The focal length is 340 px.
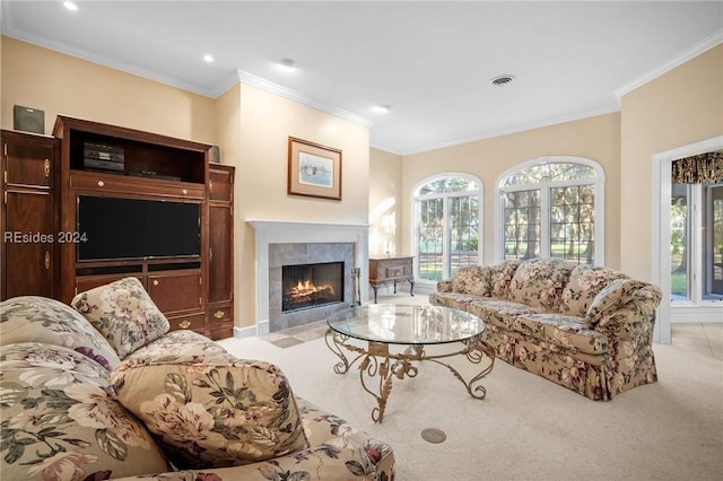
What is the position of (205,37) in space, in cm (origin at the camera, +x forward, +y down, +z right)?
(310, -186, -143)

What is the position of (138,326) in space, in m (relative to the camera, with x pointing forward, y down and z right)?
(2.11, 0.54, -1.39)

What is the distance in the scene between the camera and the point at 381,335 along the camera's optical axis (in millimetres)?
2367

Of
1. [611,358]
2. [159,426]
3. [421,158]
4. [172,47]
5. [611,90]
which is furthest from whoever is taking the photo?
[421,158]

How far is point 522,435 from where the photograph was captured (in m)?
2.02

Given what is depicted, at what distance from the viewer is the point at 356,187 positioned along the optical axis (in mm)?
5117

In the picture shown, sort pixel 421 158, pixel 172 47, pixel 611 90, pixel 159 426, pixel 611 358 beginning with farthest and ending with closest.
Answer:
pixel 421 158 > pixel 611 90 > pixel 172 47 > pixel 611 358 > pixel 159 426

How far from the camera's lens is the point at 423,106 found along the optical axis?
473 cm

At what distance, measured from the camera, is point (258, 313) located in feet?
13.0

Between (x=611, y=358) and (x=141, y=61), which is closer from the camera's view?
(x=611, y=358)

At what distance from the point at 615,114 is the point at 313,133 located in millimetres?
4109

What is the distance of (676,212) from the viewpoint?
5055 millimetres

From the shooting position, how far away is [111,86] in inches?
138

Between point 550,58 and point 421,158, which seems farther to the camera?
point 421,158

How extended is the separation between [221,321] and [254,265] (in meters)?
0.71

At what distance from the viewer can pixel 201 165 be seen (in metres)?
3.68

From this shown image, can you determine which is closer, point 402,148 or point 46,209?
point 46,209

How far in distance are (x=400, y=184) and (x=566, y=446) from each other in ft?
18.9

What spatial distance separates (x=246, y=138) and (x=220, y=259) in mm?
1409

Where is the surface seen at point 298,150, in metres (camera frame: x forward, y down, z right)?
(4.35, -1.15, -0.80)

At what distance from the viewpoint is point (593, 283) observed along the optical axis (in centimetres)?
310

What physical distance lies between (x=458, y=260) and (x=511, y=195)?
4.94 feet

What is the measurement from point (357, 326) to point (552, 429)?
1414 millimetres
